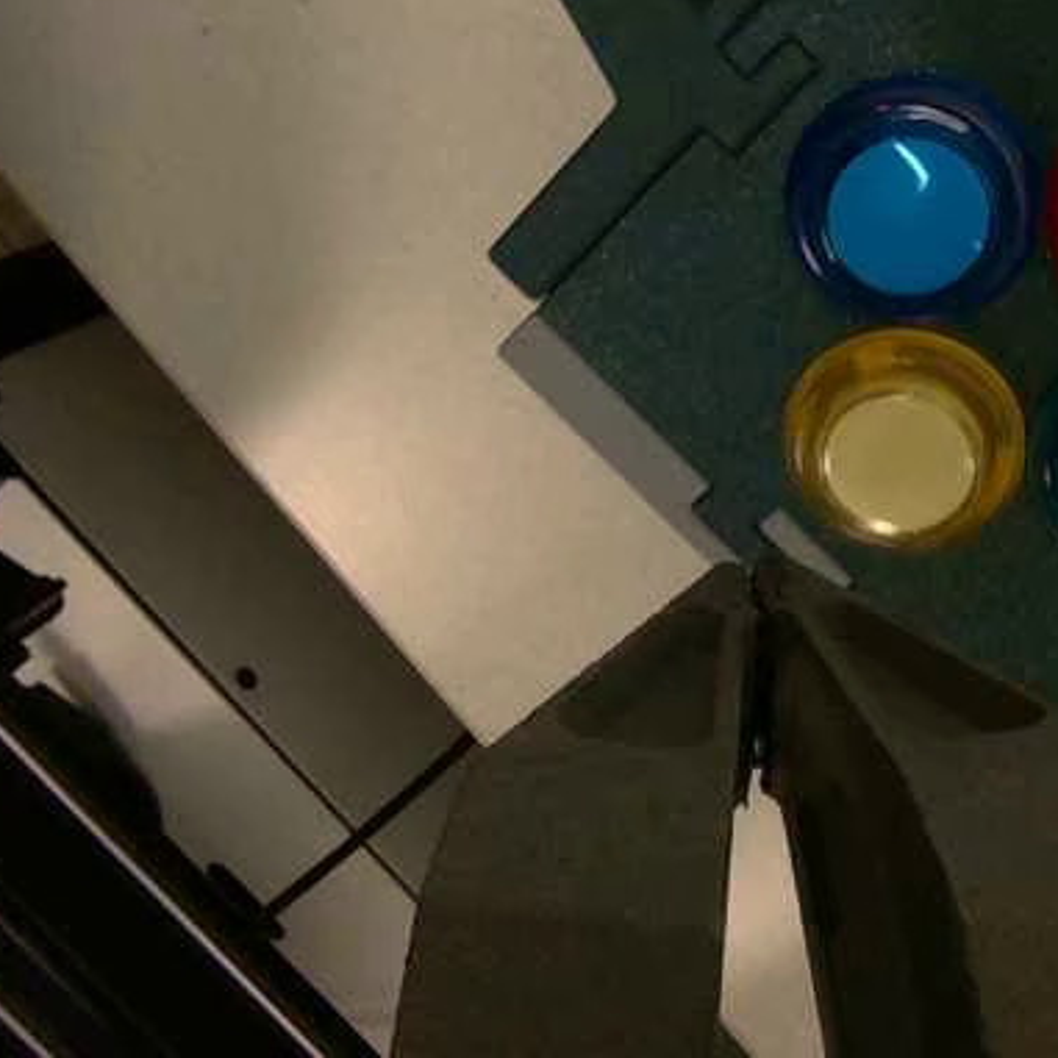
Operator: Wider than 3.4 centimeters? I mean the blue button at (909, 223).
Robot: no
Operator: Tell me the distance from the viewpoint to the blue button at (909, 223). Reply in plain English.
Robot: Its depth is about 14.9 centimeters.
